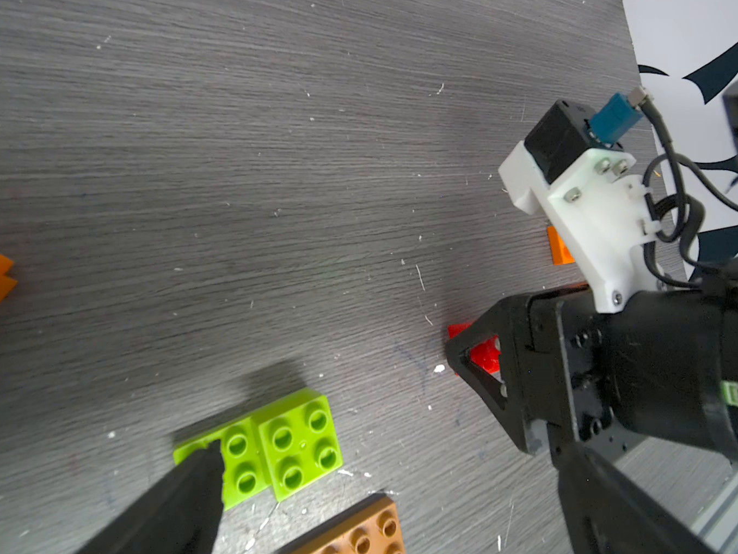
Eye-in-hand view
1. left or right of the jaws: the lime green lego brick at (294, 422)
left
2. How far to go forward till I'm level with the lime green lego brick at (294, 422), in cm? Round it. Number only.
5
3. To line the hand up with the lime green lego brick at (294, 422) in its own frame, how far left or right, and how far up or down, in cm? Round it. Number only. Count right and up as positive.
(-4, -4)
